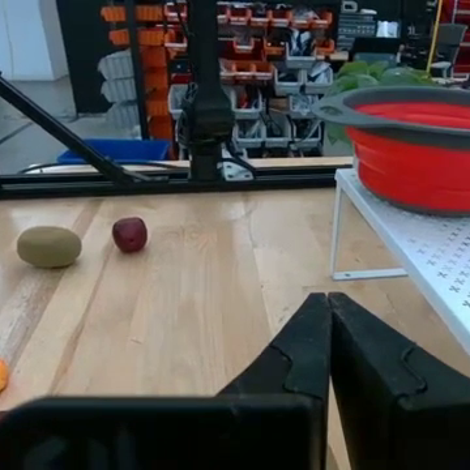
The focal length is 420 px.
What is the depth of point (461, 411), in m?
0.040
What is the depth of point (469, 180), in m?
0.318
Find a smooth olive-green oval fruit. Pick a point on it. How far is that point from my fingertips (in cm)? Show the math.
Where the fingertips would meet: at (324, 308), depth ≈ 10.9 cm
Smooth olive-green oval fruit: at (48, 243), depth ≈ 50.1 cm
Forward = object depth − fingertip depth = 50.1 − 10.9 = 39.2 cm
Right of the fingertips ≈ -29.2 cm
Down from the fingertips ≈ -1.1 cm
Distance = √(forward² + right² + down²) = √(39.2² + (-29.2)² + (-1.1)²) = 48.9 cm
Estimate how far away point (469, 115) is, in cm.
43.7
